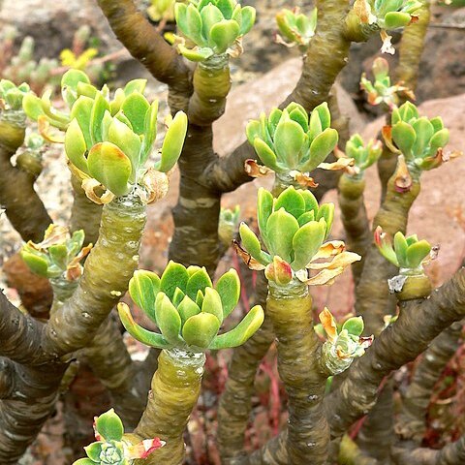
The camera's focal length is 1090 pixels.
Pick the nearer of the spot at pixel (296, 179) and the fleshy green leaf located at (173, 141). Answer: In the comparison between the spot at pixel (296, 179) and the fleshy green leaf located at (173, 141), the closer to the camera is the fleshy green leaf located at (173, 141).
Pick the nearer of the thick woody stem located at (99, 277) and the spot at pixel (220, 52). Answer: In the comparison between the thick woody stem located at (99, 277) and the spot at pixel (220, 52), the closer to the camera is the thick woody stem located at (99, 277).
What is the distance between the camera and the spot at pixel (185, 364)? Measure in cm. Answer: The depth at the spot at pixel (185, 364) is 43 cm.
distance from camera to the spot at pixel (290, 383)? Measure in cm. Answer: The spot at pixel (290, 383) sits 48 cm from the camera.
How far from the fleshy green leaf located at (173, 141) is the spot at pixel (185, 364)? Measure in cm. Answer: The estimated distance from the fleshy green leaf located at (173, 141) to the spot at pixel (185, 364) is 9 cm.
